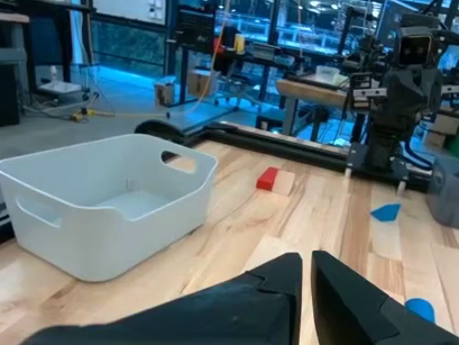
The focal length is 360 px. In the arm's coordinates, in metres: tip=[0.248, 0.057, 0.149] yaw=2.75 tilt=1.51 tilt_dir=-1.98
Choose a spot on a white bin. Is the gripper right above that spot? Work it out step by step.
White bin: at (63, 202)
Spot straight below the gripper: below the image
Error right in the image: about -0.165 m
Error up in the image: about 0.174 m
Image right, in the arm's axes = (cos(yaw), sin(yaw)) = (cos(2.75), sin(2.75)) = (-0.924, 0.382)
Image up, in the arm's axes = (-sin(yaw), cos(yaw)) = (-0.382, -0.924)
Move = error right * image right + error up * image up = -0.165 * (-0.924, 0.382) + 0.174 * (-0.382, -0.924) = (0.086, -0.224) m
New position = tip + move = (0.248, 0.057) + (0.086, -0.224) = (0.334, -0.167) m
Length of the move = sqrt(0.086^2 + (-0.224)^2) = 0.240 m
Lined up (within 0.02 m)? 0.240 >= 0.02, so no
